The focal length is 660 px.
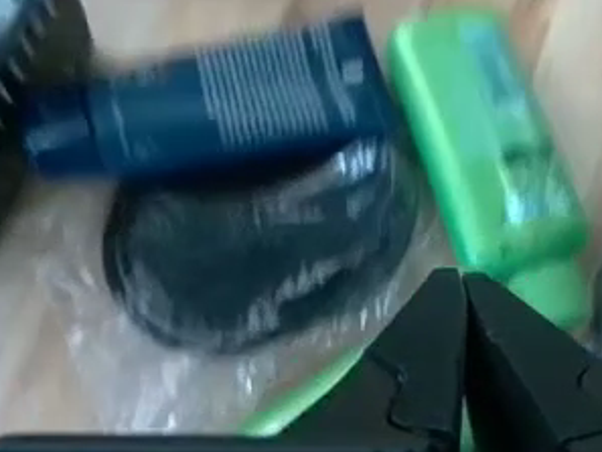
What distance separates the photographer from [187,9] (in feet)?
0.759

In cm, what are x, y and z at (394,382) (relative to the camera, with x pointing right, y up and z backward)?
(1.0, -1.6, -6.8)

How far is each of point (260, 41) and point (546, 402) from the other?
159 millimetres

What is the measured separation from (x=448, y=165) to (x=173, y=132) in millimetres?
77

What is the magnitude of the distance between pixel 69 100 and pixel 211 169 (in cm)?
4.2

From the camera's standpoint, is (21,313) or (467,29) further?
(21,313)

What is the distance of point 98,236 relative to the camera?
210 millimetres

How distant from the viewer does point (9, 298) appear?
21.2cm

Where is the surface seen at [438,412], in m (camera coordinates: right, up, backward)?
(0.013, -0.018, -0.062)

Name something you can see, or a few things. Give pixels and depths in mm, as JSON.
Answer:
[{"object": "dark blue tube", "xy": [203, 102], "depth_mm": 189}]

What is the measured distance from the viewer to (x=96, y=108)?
18.8 centimetres

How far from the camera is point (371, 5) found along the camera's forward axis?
221mm

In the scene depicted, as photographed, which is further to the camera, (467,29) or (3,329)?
(3,329)

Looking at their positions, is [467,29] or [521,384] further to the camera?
[467,29]

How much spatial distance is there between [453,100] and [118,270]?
109 millimetres

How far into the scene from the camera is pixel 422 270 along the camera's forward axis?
193mm

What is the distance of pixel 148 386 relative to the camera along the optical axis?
19.6cm

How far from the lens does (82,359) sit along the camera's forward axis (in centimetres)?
20.2
